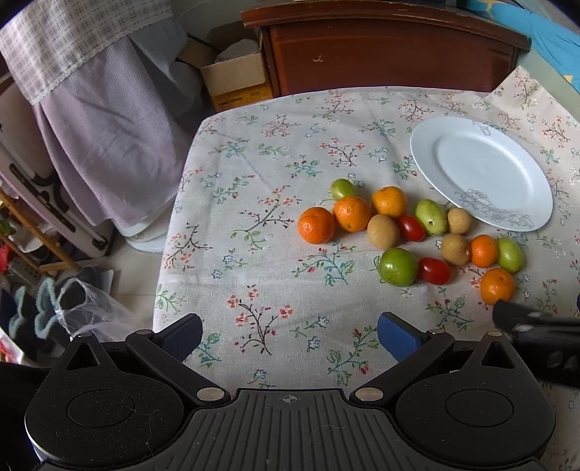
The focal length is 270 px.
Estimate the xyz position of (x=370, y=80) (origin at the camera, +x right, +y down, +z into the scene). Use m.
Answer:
(0.127, -0.271, 0.357)

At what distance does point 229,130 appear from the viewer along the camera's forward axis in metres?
0.363

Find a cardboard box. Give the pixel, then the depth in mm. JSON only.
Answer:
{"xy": [236, 80], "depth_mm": 450}

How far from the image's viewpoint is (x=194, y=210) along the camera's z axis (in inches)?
11.02

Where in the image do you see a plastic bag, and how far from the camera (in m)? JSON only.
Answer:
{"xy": [87, 308], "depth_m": 0.432}

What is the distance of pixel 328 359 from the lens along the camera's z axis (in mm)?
183

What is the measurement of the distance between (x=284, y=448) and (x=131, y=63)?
0.537m

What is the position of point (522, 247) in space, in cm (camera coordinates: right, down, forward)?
(23.8, -0.3, 20.2)

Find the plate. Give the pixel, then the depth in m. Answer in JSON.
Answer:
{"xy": [428, 152], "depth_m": 0.274}

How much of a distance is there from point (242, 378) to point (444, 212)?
0.219 meters

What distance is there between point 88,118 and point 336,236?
491mm

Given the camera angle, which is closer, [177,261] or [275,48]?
[177,261]

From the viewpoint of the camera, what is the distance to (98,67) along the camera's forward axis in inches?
11.70

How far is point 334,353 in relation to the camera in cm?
18.5

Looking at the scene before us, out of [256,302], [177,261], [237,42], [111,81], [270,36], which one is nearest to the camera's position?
[256,302]

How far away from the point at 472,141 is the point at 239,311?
0.358 metres

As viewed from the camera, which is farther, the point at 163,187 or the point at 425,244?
the point at 163,187

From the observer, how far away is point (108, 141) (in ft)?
1.339

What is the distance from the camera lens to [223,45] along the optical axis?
591mm

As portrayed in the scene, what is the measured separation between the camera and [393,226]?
0.214m
